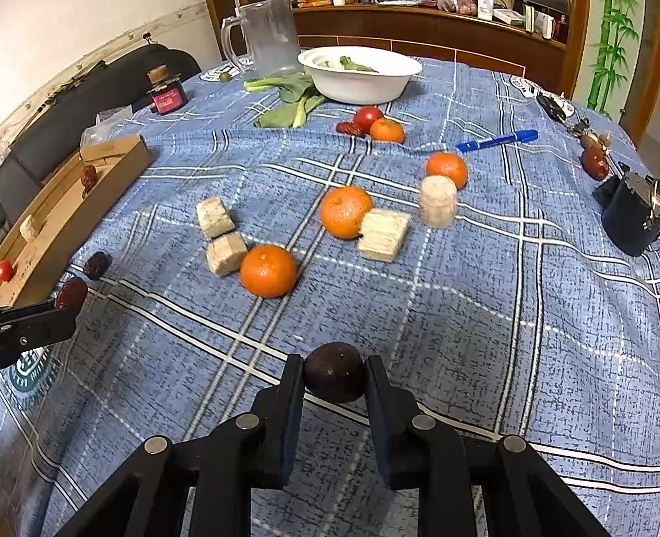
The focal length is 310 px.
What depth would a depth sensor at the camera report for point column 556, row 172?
228 millimeters.
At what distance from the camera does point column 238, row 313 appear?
179 millimeters.
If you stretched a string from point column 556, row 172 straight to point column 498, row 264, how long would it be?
155 millimeters.
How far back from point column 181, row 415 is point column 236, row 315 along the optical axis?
36 millimeters.
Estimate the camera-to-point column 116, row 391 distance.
150 millimeters.
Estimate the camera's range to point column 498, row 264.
179 millimeters.
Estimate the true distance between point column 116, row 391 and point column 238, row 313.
102 millimeters.
